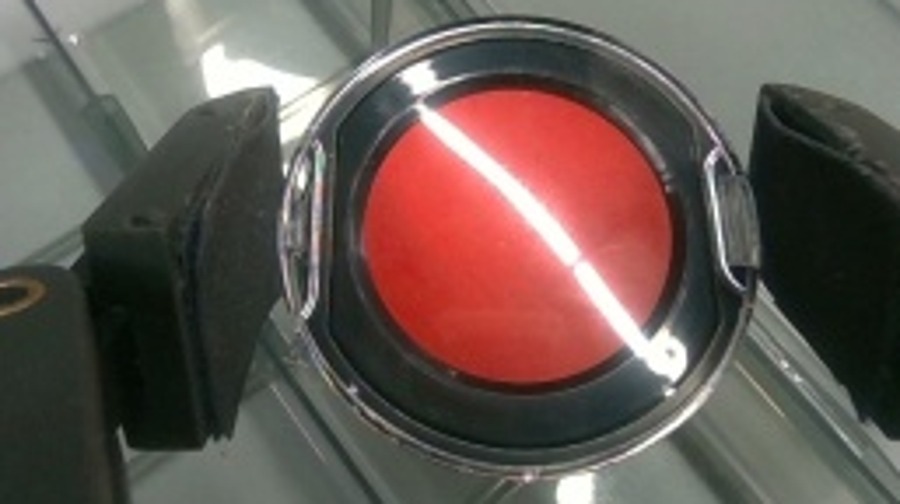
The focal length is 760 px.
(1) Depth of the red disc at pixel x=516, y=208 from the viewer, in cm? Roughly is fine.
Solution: Around 9 centimeters.
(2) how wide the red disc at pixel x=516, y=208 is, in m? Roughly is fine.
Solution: Around 0.04 meters.
